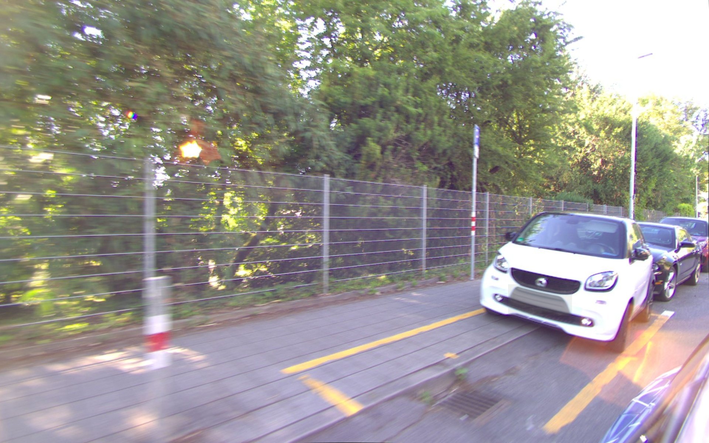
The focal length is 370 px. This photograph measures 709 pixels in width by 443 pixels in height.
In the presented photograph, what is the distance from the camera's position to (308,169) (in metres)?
6.31

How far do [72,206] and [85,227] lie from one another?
0.26m

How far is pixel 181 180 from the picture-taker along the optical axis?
4745 mm

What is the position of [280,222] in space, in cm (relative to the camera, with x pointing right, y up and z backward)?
(-153, -12, -805)

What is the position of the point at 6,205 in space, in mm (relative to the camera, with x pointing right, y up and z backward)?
(-3447, 117, -3686)

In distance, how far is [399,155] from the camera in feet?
24.8

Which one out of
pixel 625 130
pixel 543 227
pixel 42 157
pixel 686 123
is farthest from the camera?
pixel 686 123

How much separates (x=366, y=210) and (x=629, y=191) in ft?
55.2

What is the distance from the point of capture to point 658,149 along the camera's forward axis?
67.5ft

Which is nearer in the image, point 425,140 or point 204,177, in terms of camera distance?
point 204,177

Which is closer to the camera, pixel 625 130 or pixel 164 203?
pixel 164 203

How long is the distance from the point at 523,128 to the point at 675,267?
20.2 ft

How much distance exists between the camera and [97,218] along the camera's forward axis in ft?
14.0

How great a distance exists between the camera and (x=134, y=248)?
441 cm

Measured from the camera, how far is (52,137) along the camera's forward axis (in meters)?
4.23

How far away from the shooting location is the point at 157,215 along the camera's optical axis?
4737mm

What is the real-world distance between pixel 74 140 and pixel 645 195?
2436 centimetres

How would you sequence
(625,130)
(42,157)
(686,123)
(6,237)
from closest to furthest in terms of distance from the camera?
(6,237), (42,157), (625,130), (686,123)

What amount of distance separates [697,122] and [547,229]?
6277 cm

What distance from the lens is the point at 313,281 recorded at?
12487mm

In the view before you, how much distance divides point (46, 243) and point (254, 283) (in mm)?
8445

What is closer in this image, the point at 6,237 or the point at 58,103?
the point at 6,237

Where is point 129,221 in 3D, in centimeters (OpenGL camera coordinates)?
(-267, -5, -445)
